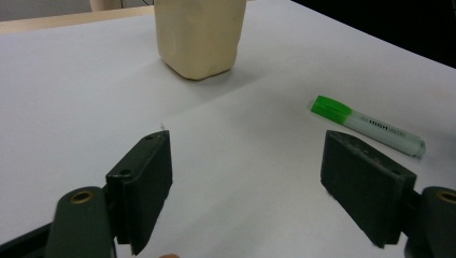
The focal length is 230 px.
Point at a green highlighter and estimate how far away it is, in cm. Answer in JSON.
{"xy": [401, 140], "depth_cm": 24.4}
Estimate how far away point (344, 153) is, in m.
0.086
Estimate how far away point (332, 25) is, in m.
0.523
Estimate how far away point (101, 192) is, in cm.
6.6
